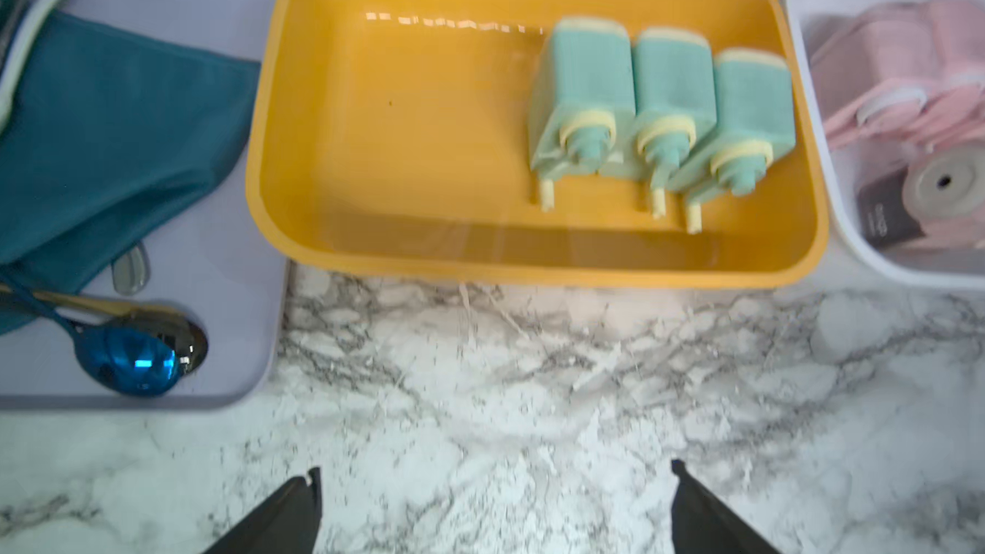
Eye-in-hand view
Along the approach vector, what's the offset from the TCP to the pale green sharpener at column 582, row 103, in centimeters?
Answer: 18 centimeters
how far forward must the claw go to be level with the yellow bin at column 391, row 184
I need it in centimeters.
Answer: 22 centimeters
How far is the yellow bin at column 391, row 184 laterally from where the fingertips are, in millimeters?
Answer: left: 71 millimeters
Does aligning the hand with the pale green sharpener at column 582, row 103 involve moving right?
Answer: yes
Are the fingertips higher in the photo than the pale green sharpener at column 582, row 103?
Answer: no
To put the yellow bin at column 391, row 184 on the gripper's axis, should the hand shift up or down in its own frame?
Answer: up
